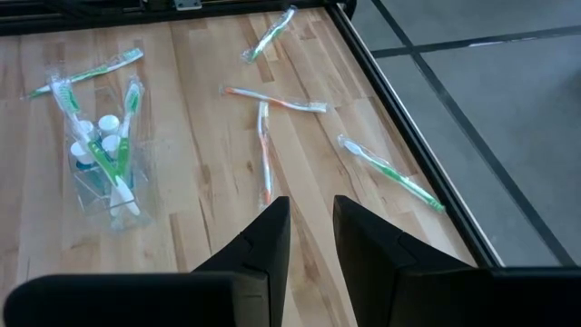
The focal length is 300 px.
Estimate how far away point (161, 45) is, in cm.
56.3
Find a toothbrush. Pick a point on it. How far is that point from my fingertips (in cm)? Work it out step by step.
Where the fingertips would meet: pixel (317, 212), depth ~ 10.9 cm
Toothbrush: pixel (382, 166), depth ~ 47.5 cm
Forward = object depth - fingertip depth = 47.5 - 10.9 = 36.6 cm
Right of the fingertips ~ 14.0 cm
Down from the fingertips ~ -1.1 cm
Total distance = sqrt(forward**2 + right**2 + down**2) = sqrt(36.6**2 + 14.0**2 + (-1.1)**2) = 39.2 cm
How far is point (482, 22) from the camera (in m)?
2.26
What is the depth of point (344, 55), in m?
0.61
